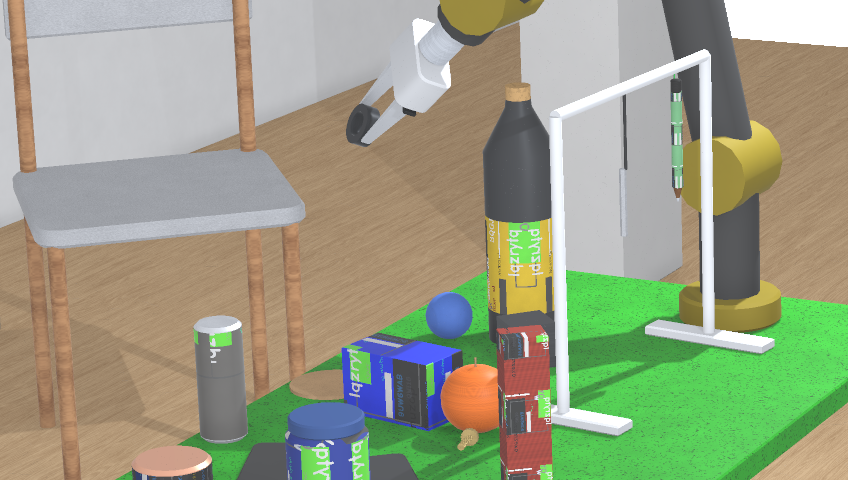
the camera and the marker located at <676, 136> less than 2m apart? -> no
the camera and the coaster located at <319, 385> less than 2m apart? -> no
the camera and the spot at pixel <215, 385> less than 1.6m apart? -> no
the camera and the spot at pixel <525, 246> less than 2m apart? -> no
